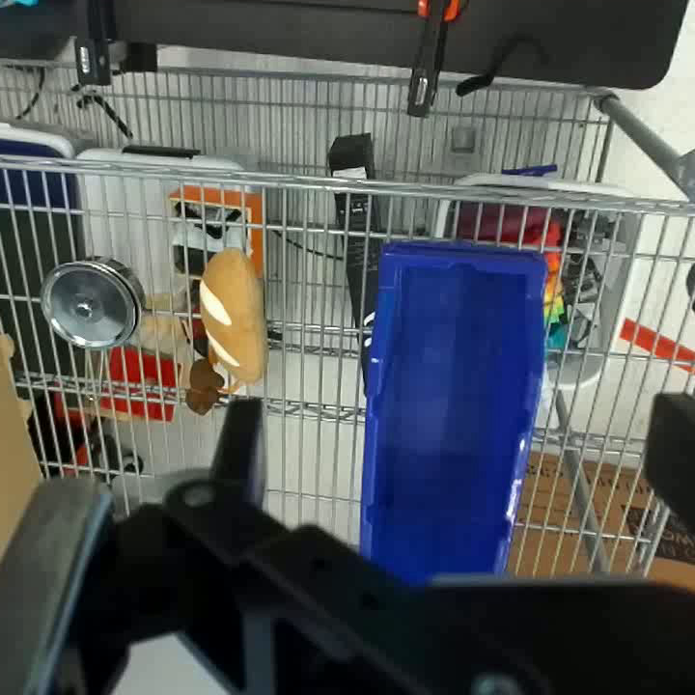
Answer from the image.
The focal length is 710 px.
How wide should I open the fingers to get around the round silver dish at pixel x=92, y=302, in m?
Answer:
0.10 metres.
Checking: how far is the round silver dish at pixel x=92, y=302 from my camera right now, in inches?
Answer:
28 inches.
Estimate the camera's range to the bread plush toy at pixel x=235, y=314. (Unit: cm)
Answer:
65 centimetres.
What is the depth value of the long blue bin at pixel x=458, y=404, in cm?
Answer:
71 centimetres.
